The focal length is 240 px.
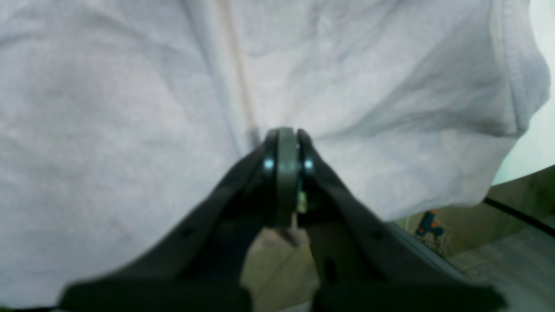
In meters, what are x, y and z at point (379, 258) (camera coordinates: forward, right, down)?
(0.056, 0.023, 0.024)

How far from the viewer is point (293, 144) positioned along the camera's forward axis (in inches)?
3.99

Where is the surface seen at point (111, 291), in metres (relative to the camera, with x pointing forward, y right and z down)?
(0.039, -0.029, 0.022)

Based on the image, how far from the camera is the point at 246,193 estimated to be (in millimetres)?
83

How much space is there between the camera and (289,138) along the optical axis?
0.104 metres

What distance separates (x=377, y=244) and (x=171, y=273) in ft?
0.161

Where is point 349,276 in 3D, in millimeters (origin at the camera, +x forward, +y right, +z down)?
(66, 19, 33)

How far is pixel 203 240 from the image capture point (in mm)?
60

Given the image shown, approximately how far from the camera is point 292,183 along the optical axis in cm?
9.6

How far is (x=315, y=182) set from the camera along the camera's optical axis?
8.6 cm

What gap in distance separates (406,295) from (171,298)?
3.9 cm

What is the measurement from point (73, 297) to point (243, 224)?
2.03 inches

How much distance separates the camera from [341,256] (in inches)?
2.77

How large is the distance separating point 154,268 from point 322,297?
0.037 metres

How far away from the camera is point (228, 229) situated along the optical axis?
74 mm

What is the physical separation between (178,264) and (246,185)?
0.119ft

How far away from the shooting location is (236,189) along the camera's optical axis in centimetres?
8.1

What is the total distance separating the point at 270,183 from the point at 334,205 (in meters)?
0.031
